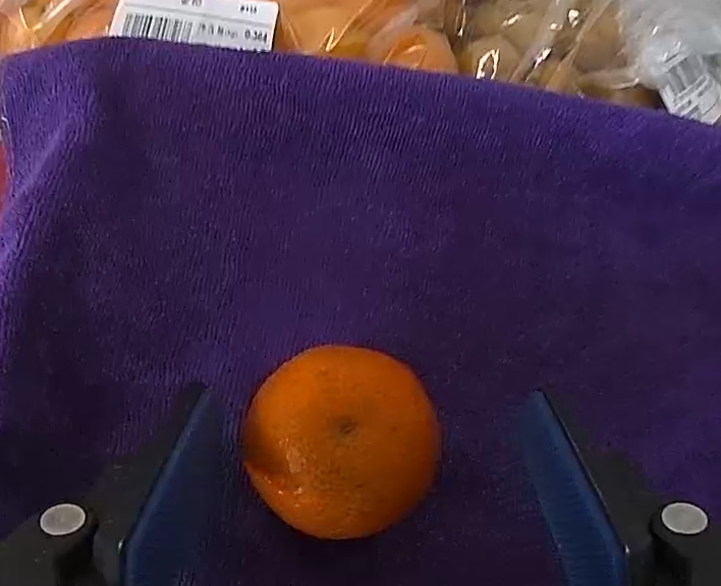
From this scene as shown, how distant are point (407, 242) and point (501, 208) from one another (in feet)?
0.100

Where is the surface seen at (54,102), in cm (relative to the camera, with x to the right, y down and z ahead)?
(-8.1, -4.8, 14.5)

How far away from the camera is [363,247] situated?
0.556ft

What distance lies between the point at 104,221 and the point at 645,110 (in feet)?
0.510

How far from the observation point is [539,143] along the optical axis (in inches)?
6.74

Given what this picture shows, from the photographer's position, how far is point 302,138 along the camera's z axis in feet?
0.539

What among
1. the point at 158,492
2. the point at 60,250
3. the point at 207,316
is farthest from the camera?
the point at 207,316

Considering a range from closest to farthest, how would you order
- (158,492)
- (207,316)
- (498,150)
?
(158,492), (207,316), (498,150)

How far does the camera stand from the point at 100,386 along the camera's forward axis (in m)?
0.134

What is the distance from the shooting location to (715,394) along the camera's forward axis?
16.1 cm

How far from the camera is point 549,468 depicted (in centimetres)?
9.5

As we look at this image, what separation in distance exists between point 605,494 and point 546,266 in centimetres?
10.4

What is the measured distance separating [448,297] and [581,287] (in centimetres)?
4.1

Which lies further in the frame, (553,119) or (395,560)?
(553,119)

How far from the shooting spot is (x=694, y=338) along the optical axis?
0.170m

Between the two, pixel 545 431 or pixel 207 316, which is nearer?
pixel 545 431

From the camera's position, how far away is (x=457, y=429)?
149 millimetres

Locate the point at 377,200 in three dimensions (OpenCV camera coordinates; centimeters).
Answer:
(0.5, -2.6, 17.3)

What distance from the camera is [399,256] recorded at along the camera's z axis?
0.171 m

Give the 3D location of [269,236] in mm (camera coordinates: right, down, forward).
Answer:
(-24, -15, 163)

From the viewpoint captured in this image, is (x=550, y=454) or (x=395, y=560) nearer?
(x=550, y=454)

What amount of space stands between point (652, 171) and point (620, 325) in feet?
0.164

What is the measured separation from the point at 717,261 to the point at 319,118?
13.7 centimetres
